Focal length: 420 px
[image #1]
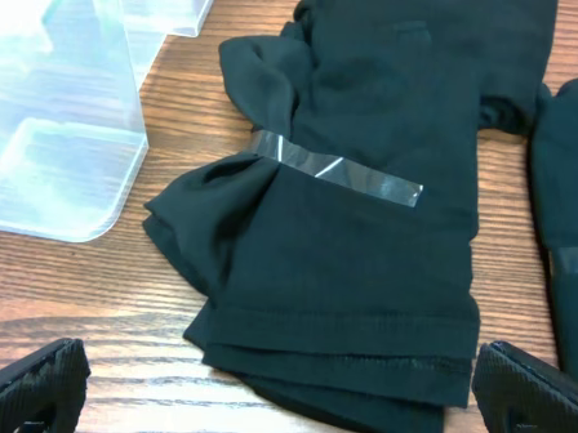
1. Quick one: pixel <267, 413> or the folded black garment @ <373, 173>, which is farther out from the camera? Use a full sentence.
Between the folded black garment @ <373, 173> and pixel <267, 413>, the object deeper in the scene is the folded black garment @ <373, 173>.
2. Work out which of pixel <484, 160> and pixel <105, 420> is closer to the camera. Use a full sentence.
Looking at pixel <484, 160> and pixel <105, 420>, the camera sits closer to pixel <105, 420>.
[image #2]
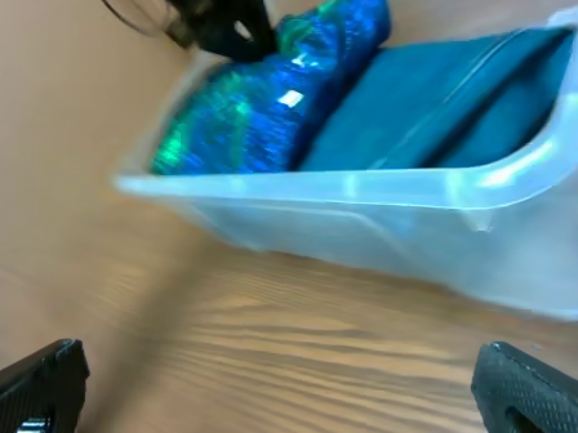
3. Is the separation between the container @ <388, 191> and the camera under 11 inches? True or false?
True
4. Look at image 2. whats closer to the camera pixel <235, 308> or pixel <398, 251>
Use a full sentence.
Comparing pixel <235, 308> with pixel <398, 251>, the nearer to the camera is pixel <398, 251>.
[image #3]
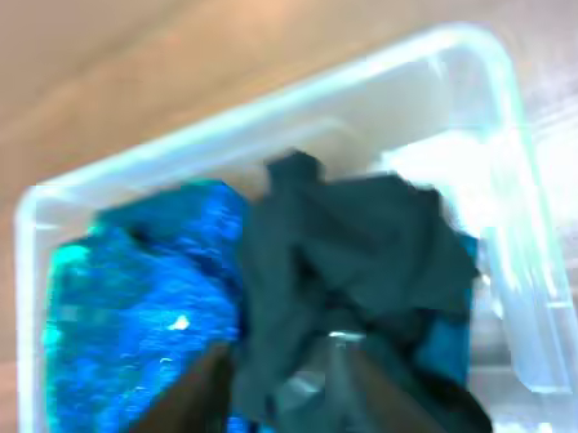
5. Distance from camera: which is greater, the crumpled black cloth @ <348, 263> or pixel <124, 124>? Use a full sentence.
Of the crumpled black cloth @ <348, 263> and pixel <124, 124>, the one with the larger depth is pixel <124, 124>.
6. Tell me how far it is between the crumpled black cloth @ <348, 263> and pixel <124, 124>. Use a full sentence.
Measured point to point, the crumpled black cloth @ <348, 263> and pixel <124, 124> are 15.0 inches apart.
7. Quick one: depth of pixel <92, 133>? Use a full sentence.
Pixel <92, 133> is at a depth of 20.8 inches.
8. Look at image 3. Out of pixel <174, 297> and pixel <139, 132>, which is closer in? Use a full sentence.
Of pixel <174, 297> and pixel <139, 132>, the one in front from the camera's view is pixel <174, 297>.
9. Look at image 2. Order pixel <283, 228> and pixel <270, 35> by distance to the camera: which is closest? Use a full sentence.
Of the two, pixel <283, 228> and pixel <270, 35>, the one nearest the camera is pixel <283, 228>.
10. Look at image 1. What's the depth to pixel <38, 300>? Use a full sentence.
Pixel <38, 300> sits 7.7 inches from the camera.
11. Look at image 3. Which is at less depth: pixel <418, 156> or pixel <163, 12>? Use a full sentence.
The nearer to the camera, of pixel <418, 156> and pixel <163, 12>, is pixel <418, 156>.
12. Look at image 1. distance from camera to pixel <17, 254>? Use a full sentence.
Pixel <17, 254> has a depth from the camera of 8.1 inches.
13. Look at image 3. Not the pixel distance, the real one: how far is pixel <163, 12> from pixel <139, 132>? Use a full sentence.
The vector from pixel <163, 12> to pixel <139, 132> has a length of 5.7 inches.
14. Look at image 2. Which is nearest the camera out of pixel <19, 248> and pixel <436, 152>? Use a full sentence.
Of pixel <19, 248> and pixel <436, 152>, the shallower in depth is pixel <436, 152>.
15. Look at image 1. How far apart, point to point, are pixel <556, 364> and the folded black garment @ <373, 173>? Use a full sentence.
Measured in 3D, the distance from pixel <556, 364> to the folded black garment @ <373, 173> is 4.8 inches.
